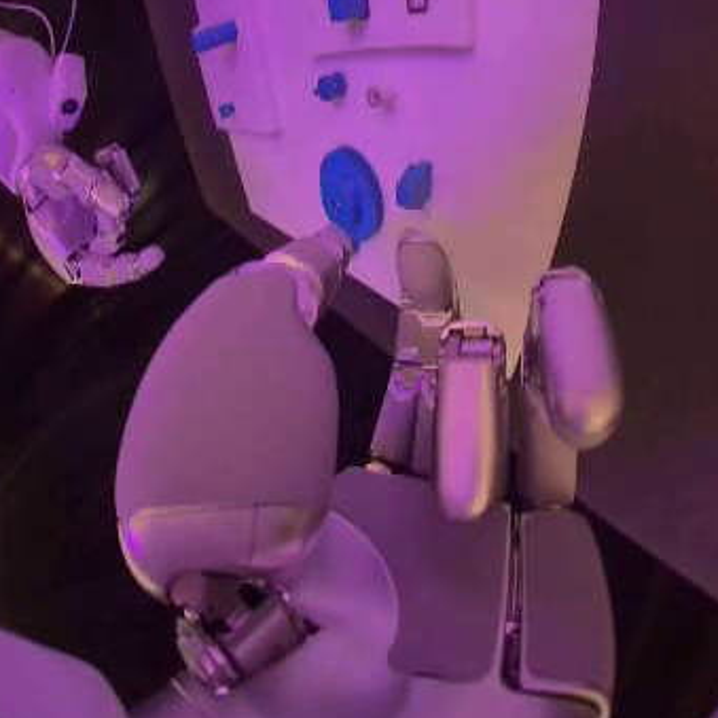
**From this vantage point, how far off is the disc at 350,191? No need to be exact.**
0.19 m

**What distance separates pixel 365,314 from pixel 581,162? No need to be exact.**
0.26 m

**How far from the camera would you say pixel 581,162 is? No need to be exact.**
0.09 m

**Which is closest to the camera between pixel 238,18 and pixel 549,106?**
Pixel 549,106

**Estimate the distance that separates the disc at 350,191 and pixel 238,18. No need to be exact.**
0.18 m

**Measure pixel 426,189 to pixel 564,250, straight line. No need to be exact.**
0.09 m

